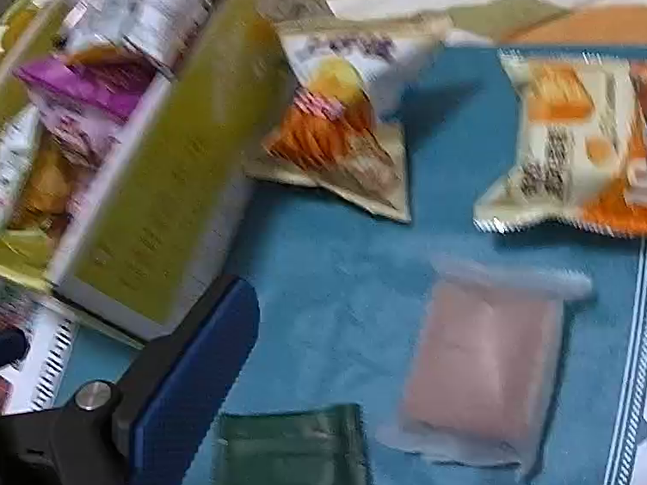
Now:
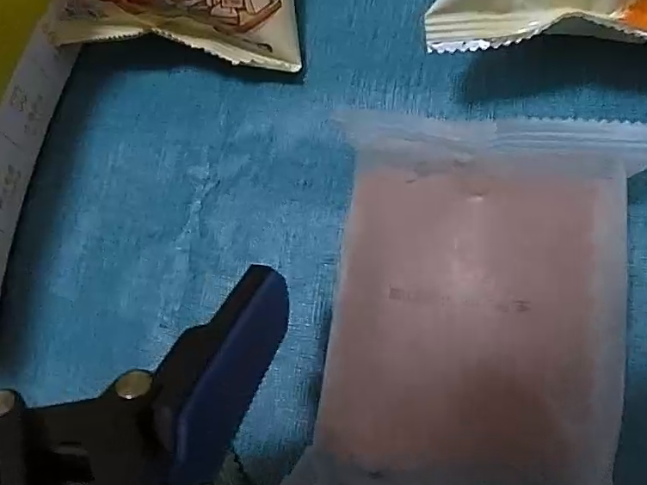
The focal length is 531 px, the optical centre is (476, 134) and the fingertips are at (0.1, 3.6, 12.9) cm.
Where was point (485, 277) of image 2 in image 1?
[488, 343]
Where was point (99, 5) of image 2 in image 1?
[281, 160]
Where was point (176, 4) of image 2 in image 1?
[336, 174]
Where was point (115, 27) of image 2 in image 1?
[290, 174]
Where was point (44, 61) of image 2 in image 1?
[239, 186]
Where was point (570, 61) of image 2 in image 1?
[560, 228]
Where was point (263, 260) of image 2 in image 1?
[381, 321]
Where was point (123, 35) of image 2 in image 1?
[298, 181]
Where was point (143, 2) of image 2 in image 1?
[315, 169]
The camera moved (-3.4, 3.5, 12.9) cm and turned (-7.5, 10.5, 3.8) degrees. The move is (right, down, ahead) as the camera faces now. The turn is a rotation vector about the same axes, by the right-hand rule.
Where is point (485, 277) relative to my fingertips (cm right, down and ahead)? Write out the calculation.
Same point in image 1: (488, 343)
Lens distortion: small
Corrected for the turn = (488, 343) rotated by (7.5, -10.5, -3.8) degrees = (403, 270)
Parallax in x = 403 - 485 = -82 px
Pixels from centre = 403 - 476 = -73 px
Depth = (focal length * move right - pixels from centre * move ahead) / parallax = (531 * (-3.4) - (-73) * 12.9) / (-82) = (-1805.4 - (-941.7)) / (-82) = -863.7 / (-82) = 10.5 cm
Right of the camera = (x - centre x) * depth / focal length = (485 - 476) * 10.5 / 531 = 0.2 cm
Down from the camera = (y - centre y) * depth / focal length = (277 - 134) * 10.5 / 531 = 2.8 cm
From the fingertips = (right, down, depth) - fingertips = (0.2, 2.8, 10.5) - (0.1, 3.6, 12.9) = (0.1, -0.8, -2.4) cm
Between the fingers? maybe
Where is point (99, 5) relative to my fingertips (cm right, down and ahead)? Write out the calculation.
Same point in image 1: (281, 160)
Lens distortion: too large to triangulate
Estimated depth: about 15.5 cm
Right of the camera: about -13.9 cm
Down from the camera: about -4.8 cm
From the fingertips = (right, down, depth) - fingertips = (-13.9, -4.8, 15.5) - (0.1, 3.6, 12.9) = (-14.0, -8.4, 2.6) cm
Between the fingers? no
